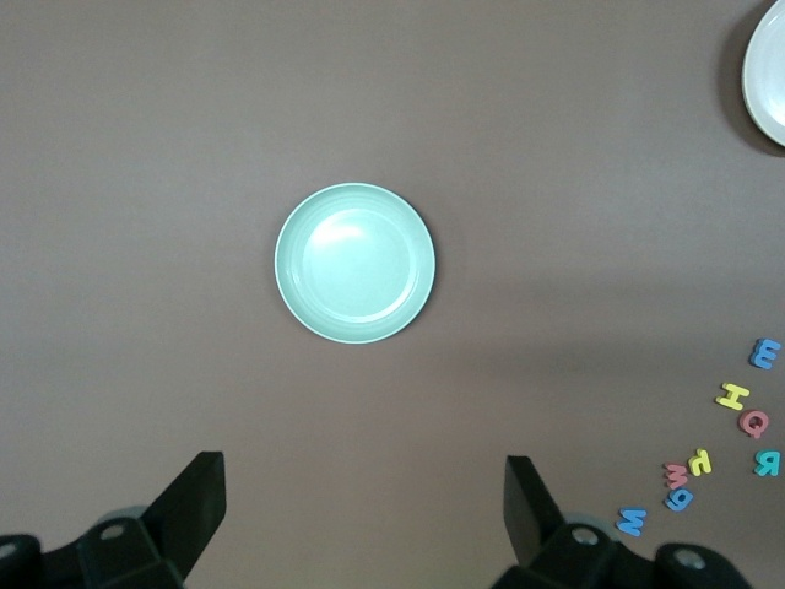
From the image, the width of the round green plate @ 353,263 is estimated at 20.1 centimetres.
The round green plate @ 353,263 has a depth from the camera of 61.0 centimetres.
